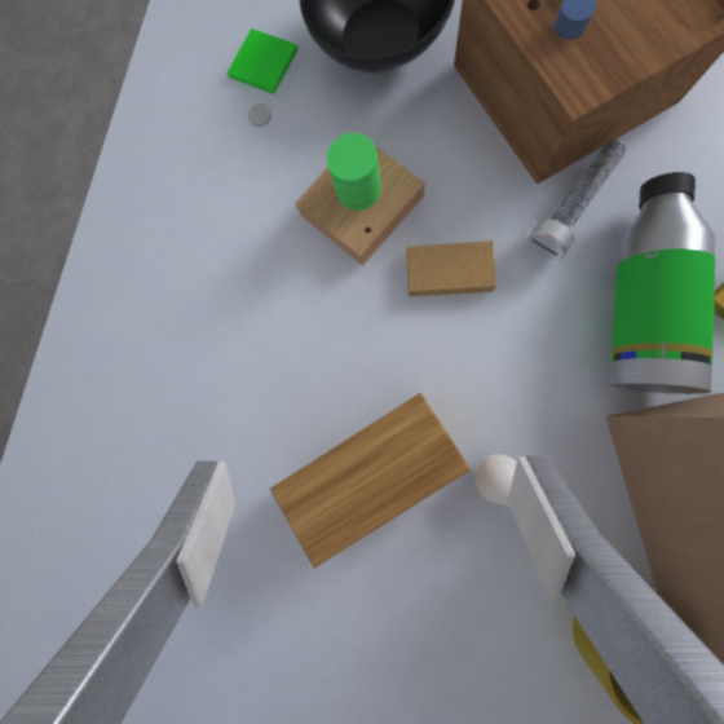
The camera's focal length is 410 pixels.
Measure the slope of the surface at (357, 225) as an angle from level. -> around 1 deg
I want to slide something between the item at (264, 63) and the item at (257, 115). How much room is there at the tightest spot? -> around 1 cm
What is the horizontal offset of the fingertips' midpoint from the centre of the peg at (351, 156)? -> around 19 cm
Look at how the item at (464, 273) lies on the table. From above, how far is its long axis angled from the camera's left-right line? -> around 2 deg
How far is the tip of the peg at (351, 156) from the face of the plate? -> around 4 cm
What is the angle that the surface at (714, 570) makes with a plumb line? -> around 0 deg
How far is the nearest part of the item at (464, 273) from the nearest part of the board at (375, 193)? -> around 2 cm
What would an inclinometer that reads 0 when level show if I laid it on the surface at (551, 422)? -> around 0 deg
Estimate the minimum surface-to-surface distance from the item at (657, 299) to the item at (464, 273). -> around 8 cm
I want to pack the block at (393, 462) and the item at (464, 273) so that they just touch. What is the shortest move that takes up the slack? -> around 7 cm
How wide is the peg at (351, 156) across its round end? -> around 3 cm
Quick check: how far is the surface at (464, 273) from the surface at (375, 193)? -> around 9 cm
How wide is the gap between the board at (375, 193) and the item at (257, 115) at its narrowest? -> around 8 cm
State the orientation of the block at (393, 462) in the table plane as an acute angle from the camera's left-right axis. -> around 32 deg
